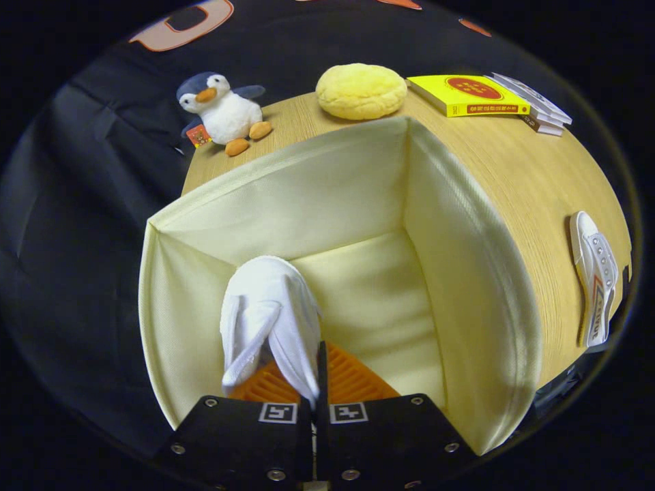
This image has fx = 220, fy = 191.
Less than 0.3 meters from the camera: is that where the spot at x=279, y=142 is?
no
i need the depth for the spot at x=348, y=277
0.244 meters
